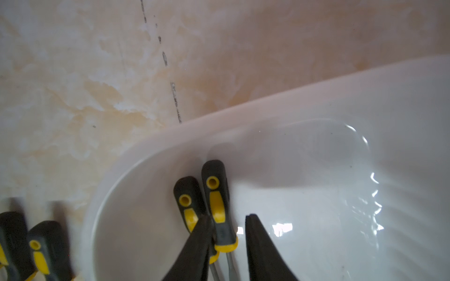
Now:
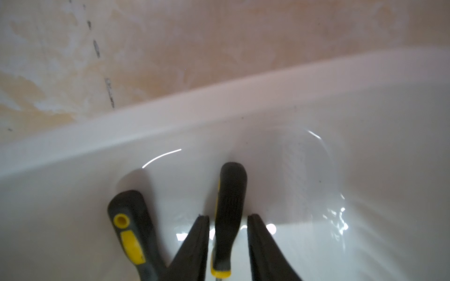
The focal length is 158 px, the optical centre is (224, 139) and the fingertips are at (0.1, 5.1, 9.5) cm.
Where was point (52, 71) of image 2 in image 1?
[128, 78]
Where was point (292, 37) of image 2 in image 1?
[330, 42]
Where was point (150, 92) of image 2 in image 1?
[206, 92]
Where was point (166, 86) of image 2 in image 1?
[220, 87]
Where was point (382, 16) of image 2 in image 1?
[412, 20]
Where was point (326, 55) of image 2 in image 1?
[360, 56]
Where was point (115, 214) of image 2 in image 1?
[180, 195]
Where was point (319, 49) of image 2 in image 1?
[353, 51]
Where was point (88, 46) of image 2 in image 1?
[157, 57]
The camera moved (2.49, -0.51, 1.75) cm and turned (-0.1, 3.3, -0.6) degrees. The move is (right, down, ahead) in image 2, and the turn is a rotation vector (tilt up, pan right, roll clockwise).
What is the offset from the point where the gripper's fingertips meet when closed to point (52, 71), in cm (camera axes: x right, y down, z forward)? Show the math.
Match in image 1: (128, 78)
Lens distortion: small
With the camera's turn undone = (128, 78) rotated by (0.1, -3.3, 0.6) degrees = (116, 74)
Disparity in x = 116 - 52 = 64 px
Pixels from centre = 116 - 224 = -108 px
Depth = (focal length * move right - pixels from centre * move ahead) / disparity = (158 * 2.49 - (-108) * 1.75) / 64 = (393.42 - (-189)) / 64 = 582.42 / 64 = 9.1 cm
Right of the camera ~ -10.0 cm
Down from the camera ~ -3.6 cm
Offset = (right, down, depth) - fingertips = (-10.0, -3.6, 9.1) - (0.1, 5.1, 9.5) = (-10.1, -8.7, -0.4) cm
Between the fingers? no
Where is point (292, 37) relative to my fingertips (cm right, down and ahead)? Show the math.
Match in image 1: (330, 42)
Lens distortion: small
With the camera's turn undone = (330, 42) rotated by (0.1, -3.3, 0.6) degrees = (318, 46)
Disparity in x = 318 - 292 = 26 px
Pixels from centre = 318 - 224 = 94 px
Depth = (focal length * move right - pixels from centre * move ahead) / disparity = (158 * 2.49 - 94 * 1.75) / 26 = (393.42 - 164.5) / 26 = 228.92 / 26 = 8.8 cm
Right of the camera ~ 3.8 cm
Down from the camera ~ -5.3 cm
Offset = (right, down, depth) - fingertips = (3.8, -5.3, 8.8) - (0.1, 5.1, 9.5) = (3.7, -10.4, -0.7) cm
Between the fingers? no
